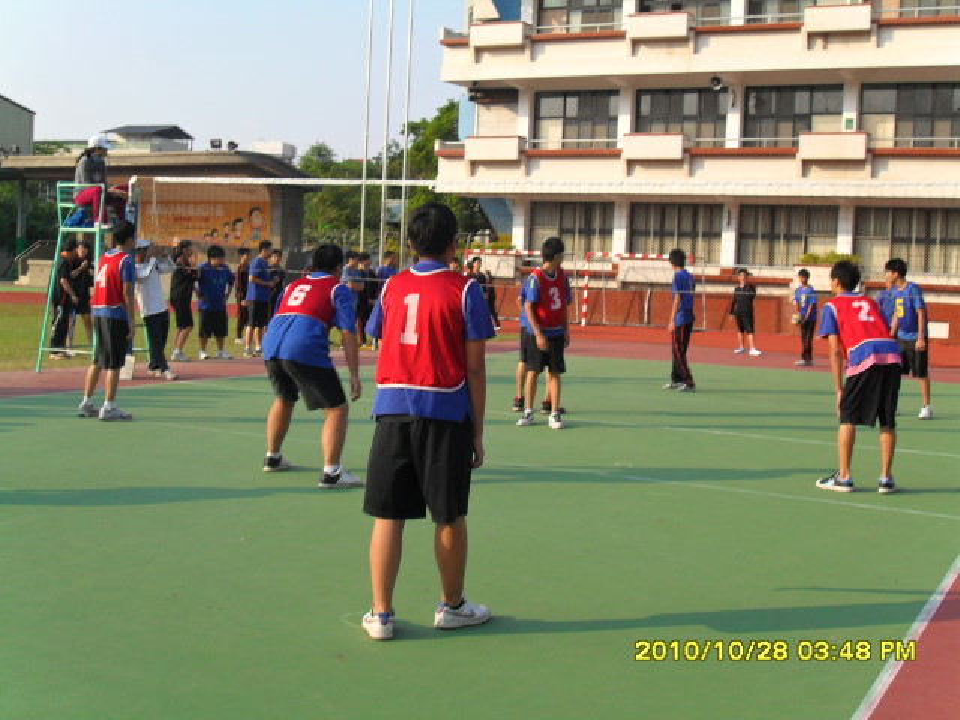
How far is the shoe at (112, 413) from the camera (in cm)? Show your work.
Edges: (98, 414), (131, 414)
Physical size parallel to the image plane ~ 29.3 cm
Size in pixels = 131 - 98 = 33 px
Focal length ~ 1390 px
Distance from the camera = focal length * physical size / size in pixels = 1390 * 29.3 / 33 = 1234.2 cm
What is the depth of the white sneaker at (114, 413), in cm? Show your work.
Edges: (98, 414), (131, 414)
Physical size parallel to the image plane ~ 29.3 cm
Size in pixels = 131 - 98 = 33 px
Distance from the camera = focal length * physical size / size in pixels = 1390 * 29.3 / 33 = 1234.2 cm
